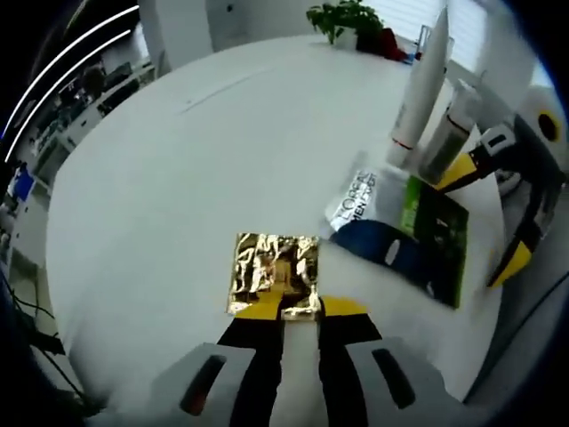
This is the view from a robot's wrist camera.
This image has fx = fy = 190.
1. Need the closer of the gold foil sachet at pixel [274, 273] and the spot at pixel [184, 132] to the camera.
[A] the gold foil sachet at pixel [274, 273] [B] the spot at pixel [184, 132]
A
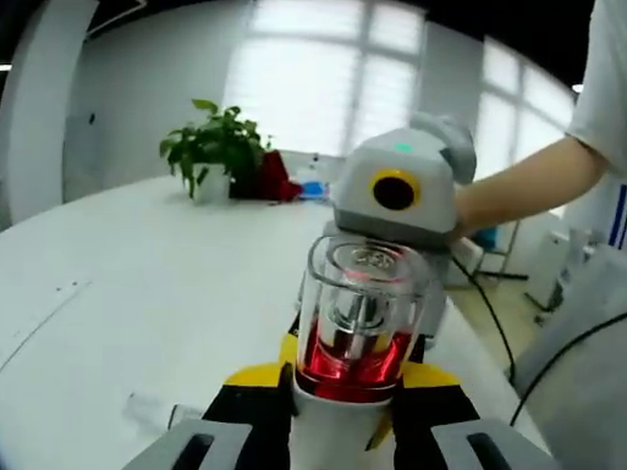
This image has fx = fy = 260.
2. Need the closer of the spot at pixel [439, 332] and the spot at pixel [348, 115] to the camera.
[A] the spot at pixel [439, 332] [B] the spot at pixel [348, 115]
A
